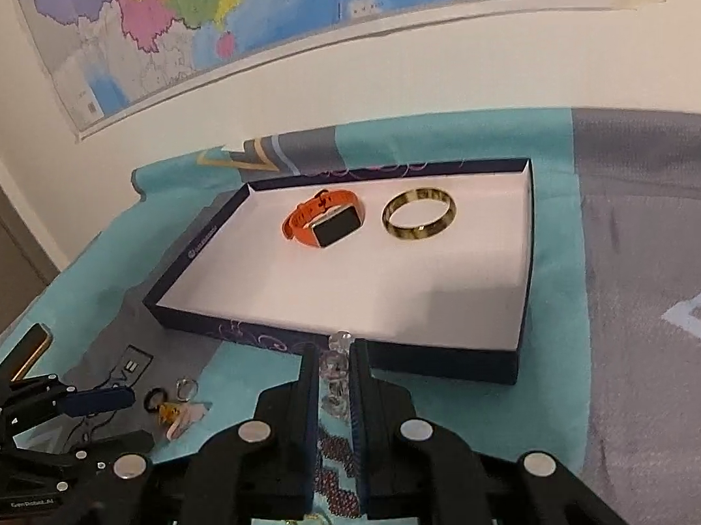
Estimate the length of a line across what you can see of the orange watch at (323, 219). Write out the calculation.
Real size: about 6.6 cm
Opposite edges: (293, 238), (358, 198)
Apparent size = sqrt((358 - 293)^2 + (238 - 198)^2) = 76 px
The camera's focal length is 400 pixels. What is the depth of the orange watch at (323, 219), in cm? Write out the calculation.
Depth = focal length * real size / apparent size = 400 * 6.6 / 76 = 34.7 cm
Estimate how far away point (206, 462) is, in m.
0.064
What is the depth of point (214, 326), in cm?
28.2
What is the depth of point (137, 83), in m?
0.541
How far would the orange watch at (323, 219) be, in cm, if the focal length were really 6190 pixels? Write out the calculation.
Depth = focal length * real size / apparent size = 6190 * 6.6 / 76 = 537.6 cm
